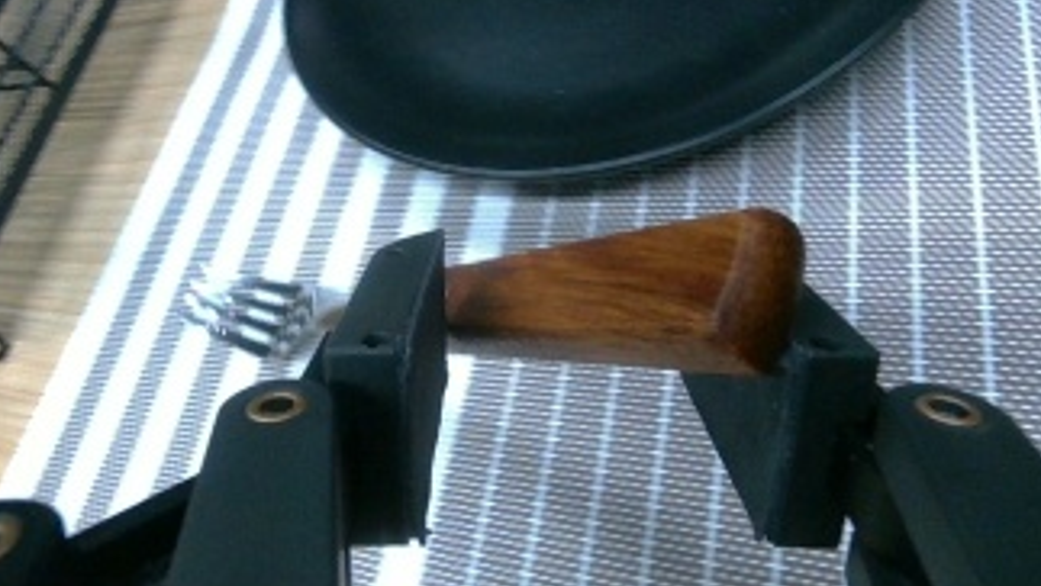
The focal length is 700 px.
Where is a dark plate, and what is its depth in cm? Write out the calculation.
Position in the image: (552, 27)
Edges: (288, 27), (894, 27)
Size in the image = 894 − 288 = 606 px
Physical size ≈ 17.6 cm
Distance from the camera = focal length × physical size / size in the image = 700 × 17.6 / 606 = 20.3 cm
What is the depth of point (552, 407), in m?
0.170
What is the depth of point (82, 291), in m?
0.249
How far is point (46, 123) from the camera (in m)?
0.252
